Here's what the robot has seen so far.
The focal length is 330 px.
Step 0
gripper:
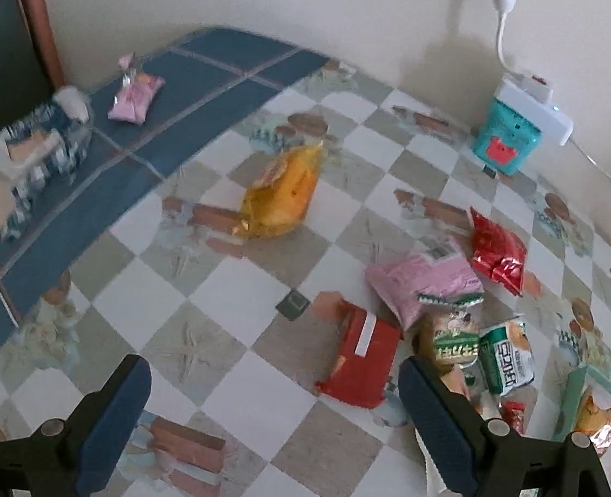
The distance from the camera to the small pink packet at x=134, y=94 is 35.4 cm.
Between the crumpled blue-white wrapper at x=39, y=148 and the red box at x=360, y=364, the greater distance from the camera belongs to the crumpled blue-white wrapper.
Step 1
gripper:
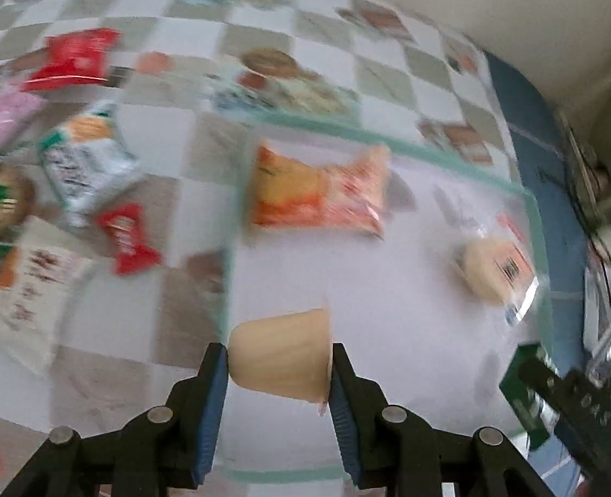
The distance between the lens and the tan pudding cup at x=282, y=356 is 10.9 cm.
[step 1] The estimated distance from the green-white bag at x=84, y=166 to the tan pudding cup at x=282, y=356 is 16.6 cm.
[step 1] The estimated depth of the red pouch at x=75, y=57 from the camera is 17.1 cm.
